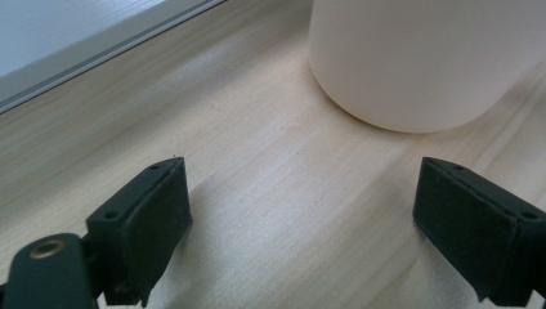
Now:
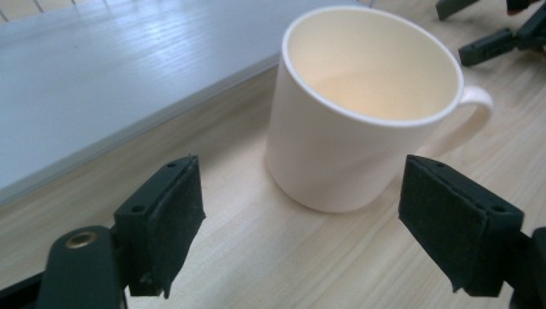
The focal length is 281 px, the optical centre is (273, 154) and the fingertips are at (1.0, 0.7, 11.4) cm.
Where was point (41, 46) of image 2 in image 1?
out of view
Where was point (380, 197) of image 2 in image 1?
[489, 113]
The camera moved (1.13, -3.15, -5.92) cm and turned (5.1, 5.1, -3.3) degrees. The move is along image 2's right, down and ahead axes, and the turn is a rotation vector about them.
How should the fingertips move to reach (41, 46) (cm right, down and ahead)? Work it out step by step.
Same point in image 1: out of view, so can't triangulate
Estimated depth ≈ 21.2 cm
Right of the camera ≈ -17.7 cm
Down from the camera ≈ -8.2 cm
From the fingertips = (right, down, depth) - fingertips = (-17.7, -8.2, 21.2) - (1.0, 0.7, 11.4) = (-18.7, -8.9, 9.8) cm
Is that point where the fingertips would close? no
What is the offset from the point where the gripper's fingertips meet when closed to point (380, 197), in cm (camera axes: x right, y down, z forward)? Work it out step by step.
Same point in image 1: (489, 113)
Lens distortion: small
Without the rotation = (489, 113) rotated by (-5.1, -5.1, 3.3) degrees = (452, 151)
Disparity in x = 452 - 380 = 72 px
Pixels from centre = 452 - 273 = 179 px
Depth = (focal length · move right - pixels from centre · move ahead) / disparity = (281 · 1.13 - 179 · (-5.92)) / 72 = (317.53 - (-1059.68)) / 72 = 1377.21 / 72 = 19.1 cm
Right of the camera = (x - centre x) · depth / focal length = (380 - 273) · 19.1 / 281 = 7.3 cm
Down from the camera = (y - centre y) · depth / focal length = (197 - 154) · 19.1 / 281 = 2.9 cm
From the fingertips = (right, down, depth) - fingertips = (7.3, 2.9, 19.1) - (1.0, 0.7, 11.4) = (6.3, 2.2, 7.7) cm
Is that point where the fingertips would close? no
